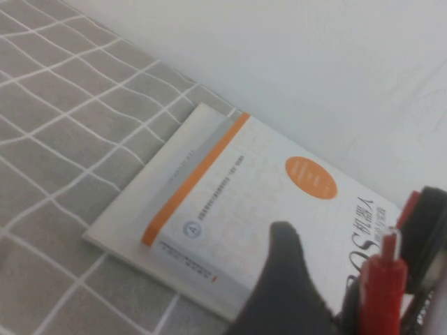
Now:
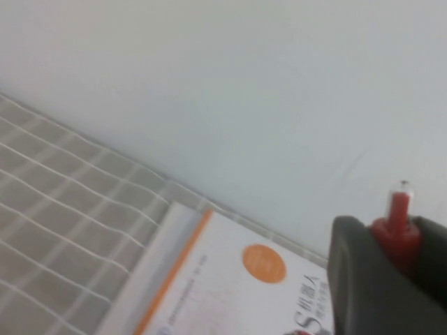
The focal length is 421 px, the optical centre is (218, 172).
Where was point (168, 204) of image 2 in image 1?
[193, 105]
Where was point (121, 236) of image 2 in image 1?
[135, 124]
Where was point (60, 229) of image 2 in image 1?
[58, 102]
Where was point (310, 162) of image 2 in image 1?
[378, 62]
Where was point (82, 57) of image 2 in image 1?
out of view
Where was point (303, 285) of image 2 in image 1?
[358, 207]
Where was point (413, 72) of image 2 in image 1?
out of view
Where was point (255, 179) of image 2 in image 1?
[303, 85]
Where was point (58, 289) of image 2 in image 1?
[50, 163]
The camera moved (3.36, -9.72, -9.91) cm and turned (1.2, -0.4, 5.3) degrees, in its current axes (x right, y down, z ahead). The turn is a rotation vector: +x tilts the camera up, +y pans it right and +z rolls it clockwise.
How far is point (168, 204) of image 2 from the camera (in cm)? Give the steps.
Same point in image 1: (193, 105)
Lens distortion: small
With the camera's turn undone = (193, 105) rotated by (-1.2, 0.4, -5.3) degrees = (190, 116)
Disparity in y = 116 - 204 = -88 px
Pixels from centre = 116 - 172 = -56 px
Depth = (focal length · move down - pixels from centre · move ahead) / disparity = (421 · (-9.72) - (-56) · (-9.91)) / (-88) = (-4092.12 - 554.96) / (-88) = -4647.08 / (-88) = 52.8 cm
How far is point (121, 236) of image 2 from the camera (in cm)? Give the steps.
Same point in image 1: (135, 124)
Lens distortion: small
With the camera's turn undone = (135, 124) rotated by (-1.2, 0.4, -5.3) degrees = (135, 141)
Disparity in y = 141 - 236 = -95 px
Pixels from centre = 141 - 172 = -31 px
Depth = (focal length · move down - pixels from centre · move ahead) / disparity = (421 · (-9.72) - (-31) · (-9.91)) / (-95) = (-4092.12 - 307.21) / (-95) = -4399.33 / (-95) = 46.3 cm
